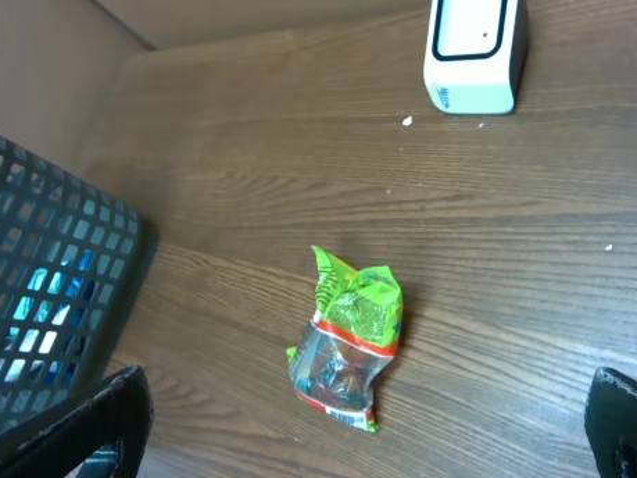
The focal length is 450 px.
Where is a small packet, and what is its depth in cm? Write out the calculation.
Position in the image: (347, 348)
Edge pixels: (326, 413), (361, 270)
Span in the image = √((361 − 326)² + (413 − 270)²) = 147 px
True span ≈ 13.5 cm
Depth = focal length × true span ÷ span in the image = 450 × 13.5 ÷ 147 = 41.3 cm
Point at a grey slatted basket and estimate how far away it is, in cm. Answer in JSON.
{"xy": [42, 246], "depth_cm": 54.3}
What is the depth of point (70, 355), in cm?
59.0
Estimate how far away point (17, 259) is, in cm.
52.1
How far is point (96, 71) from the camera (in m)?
0.948
